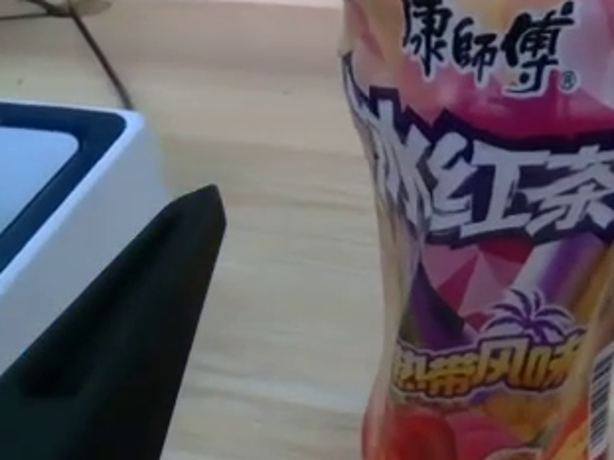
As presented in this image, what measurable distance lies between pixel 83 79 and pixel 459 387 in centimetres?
39.3

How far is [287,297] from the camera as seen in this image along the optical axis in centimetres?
26.1

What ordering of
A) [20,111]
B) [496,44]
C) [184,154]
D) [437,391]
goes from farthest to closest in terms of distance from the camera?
[184,154], [20,111], [437,391], [496,44]

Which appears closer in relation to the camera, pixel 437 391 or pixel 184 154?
pixel 437 391

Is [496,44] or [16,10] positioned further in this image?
[16,10]

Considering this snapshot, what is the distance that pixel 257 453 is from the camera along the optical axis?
20.8 centimetres

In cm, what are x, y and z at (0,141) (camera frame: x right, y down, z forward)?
(-10.0, -3.0, 23.8)

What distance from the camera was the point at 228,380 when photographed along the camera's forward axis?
0.763ft

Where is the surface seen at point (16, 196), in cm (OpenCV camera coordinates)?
(-8.6, -1.0, 21.6)

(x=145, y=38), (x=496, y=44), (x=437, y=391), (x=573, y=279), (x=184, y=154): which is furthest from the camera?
(x=145, y=38)

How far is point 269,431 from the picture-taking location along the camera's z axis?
0.213 meters

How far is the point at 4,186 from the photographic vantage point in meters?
0.220

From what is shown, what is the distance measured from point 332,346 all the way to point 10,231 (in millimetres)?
107

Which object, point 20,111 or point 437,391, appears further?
point 20,111

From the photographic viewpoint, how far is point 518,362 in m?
0.112

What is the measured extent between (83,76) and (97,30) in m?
0.082

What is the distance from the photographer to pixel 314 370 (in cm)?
23.1

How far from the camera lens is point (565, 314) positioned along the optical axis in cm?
10.4

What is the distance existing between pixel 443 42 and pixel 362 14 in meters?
0.014

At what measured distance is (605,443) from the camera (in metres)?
0.145

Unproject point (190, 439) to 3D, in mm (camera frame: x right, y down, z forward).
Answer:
(-36, 67, 215)

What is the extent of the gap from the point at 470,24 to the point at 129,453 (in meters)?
0.068

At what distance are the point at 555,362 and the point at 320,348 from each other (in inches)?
5.32
